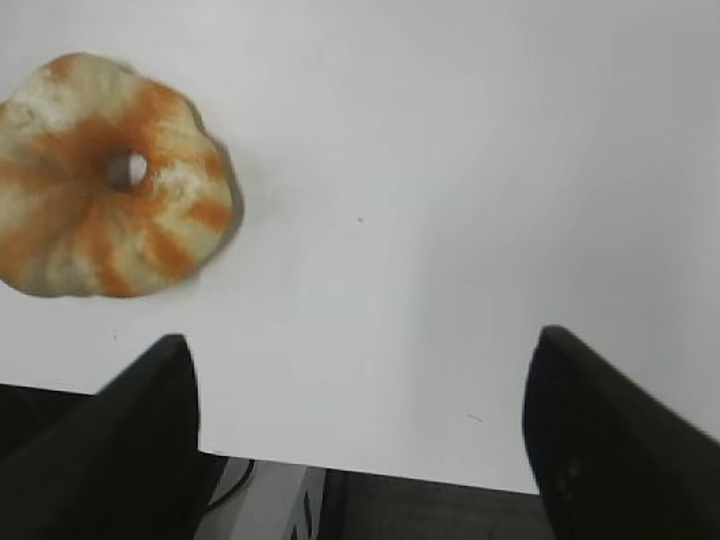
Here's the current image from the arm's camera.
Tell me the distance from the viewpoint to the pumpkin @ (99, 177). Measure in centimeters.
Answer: Roughly 28.5cm.
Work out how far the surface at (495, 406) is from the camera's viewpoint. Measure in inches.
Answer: Roughly 12.7in.
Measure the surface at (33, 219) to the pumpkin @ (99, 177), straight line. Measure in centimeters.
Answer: Roughly 3.4cm.
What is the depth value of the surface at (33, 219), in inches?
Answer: Roughly 10.3in.
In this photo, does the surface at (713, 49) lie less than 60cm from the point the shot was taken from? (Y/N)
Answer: Y.
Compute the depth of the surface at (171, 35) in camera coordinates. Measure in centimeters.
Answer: Roughly 29.0cm.
